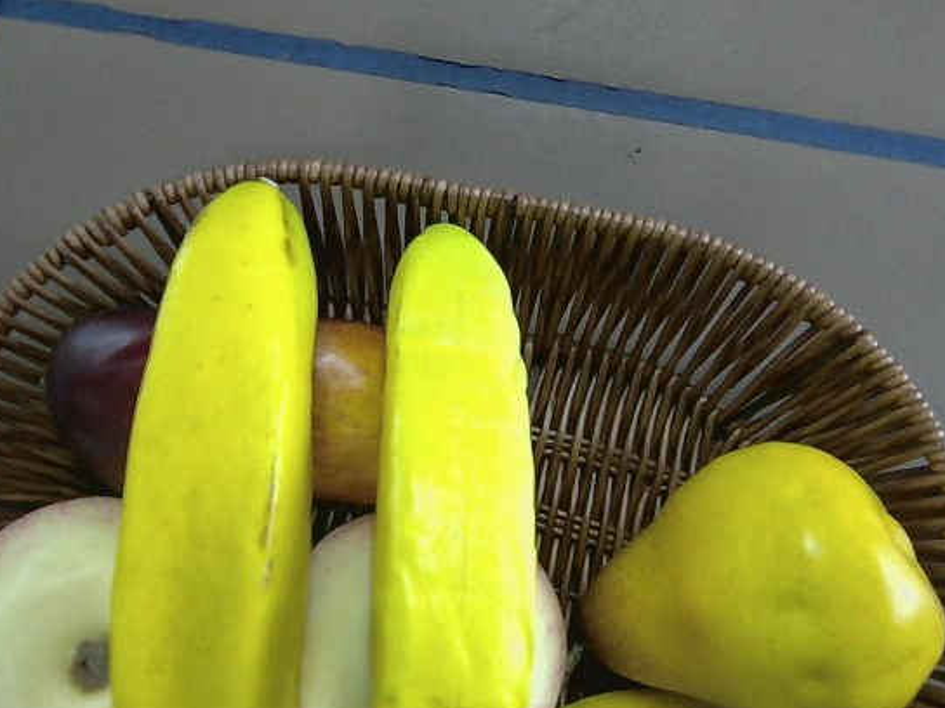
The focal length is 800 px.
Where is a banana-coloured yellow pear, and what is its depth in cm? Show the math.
Pixel: (775, 599)
Edge pixels: (697, 696), (882, 503)
Apparent size = √((882 - 697)² + (696 - 503)²) = 267 px
Actual size ≈ 7.0 cm
Depth = focal length × actual size / apparent size = 800 × 7.0 / 267 = 21.0 cm
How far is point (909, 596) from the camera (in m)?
0.192
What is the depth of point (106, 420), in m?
0.220
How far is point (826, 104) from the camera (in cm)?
28.0
